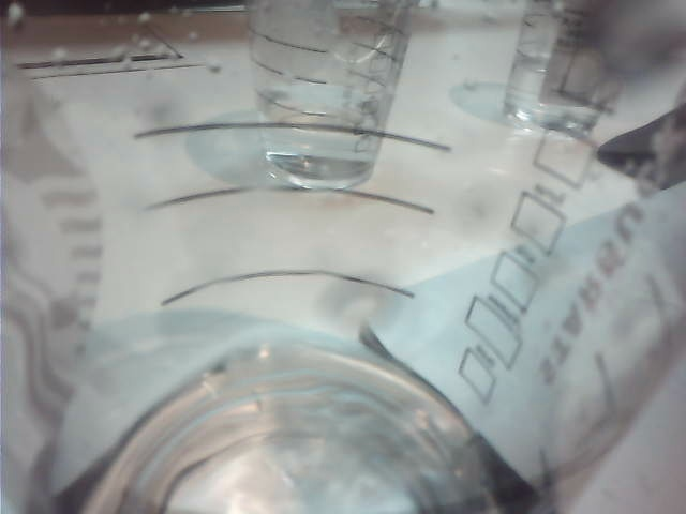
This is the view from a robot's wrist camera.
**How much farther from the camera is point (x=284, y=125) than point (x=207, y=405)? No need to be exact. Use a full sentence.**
Point (x=284, y=125) is more remote from the camera than point (x=207, y=405) by 4 inches.

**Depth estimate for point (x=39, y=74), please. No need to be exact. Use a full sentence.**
In camera coordinates, point (x=39, y=74) has a depth of 12 inches.

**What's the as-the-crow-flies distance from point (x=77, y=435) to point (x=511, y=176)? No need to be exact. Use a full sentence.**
The real-world distance between point (x=77, y=435) and point (x=511, y=176) is approximately 10 inches.

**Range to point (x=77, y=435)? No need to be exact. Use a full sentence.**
The camera's distance to point (x=77, y=435) comes out to 5 inches.

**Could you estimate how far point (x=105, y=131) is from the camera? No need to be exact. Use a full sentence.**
The range from the camera to point (x=105, y=131) is 10 inches.

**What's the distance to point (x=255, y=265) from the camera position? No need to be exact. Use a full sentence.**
Along the camera's viewing axis, point (x=255, y=265) is 8 inches out.

